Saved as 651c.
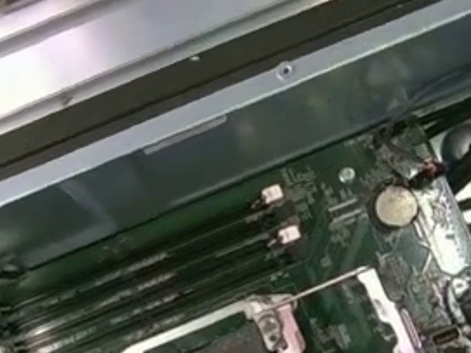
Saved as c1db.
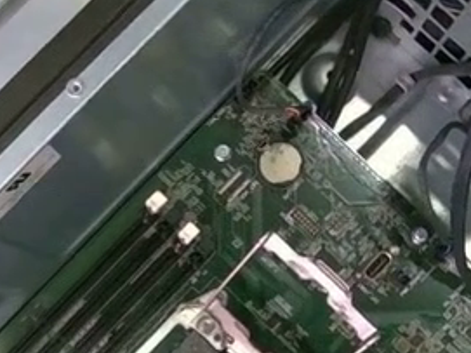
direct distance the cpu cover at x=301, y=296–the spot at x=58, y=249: 4.5 inches.
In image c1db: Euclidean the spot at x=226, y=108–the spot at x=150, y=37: 6.0 inches.
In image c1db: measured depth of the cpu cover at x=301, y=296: 12.6 inches.
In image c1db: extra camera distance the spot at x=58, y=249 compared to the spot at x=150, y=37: 4.5 inches.
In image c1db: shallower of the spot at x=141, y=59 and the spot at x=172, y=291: The spot at x=141, y=59.
